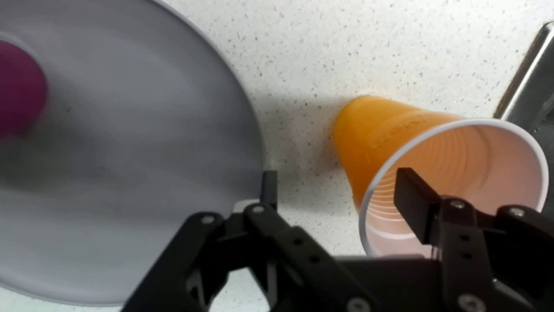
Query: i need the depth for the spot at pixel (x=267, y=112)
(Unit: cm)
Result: It's 24 cm away.
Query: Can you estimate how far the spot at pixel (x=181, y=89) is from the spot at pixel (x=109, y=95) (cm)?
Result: Approximately 5 cm.
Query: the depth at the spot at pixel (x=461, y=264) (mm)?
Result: I'd say 81 mm.
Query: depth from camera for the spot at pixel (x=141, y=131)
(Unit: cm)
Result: Around 24 cm.
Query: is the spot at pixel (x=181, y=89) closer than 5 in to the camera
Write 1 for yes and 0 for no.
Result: 0
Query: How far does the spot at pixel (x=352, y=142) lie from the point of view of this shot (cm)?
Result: 19 cm or so.
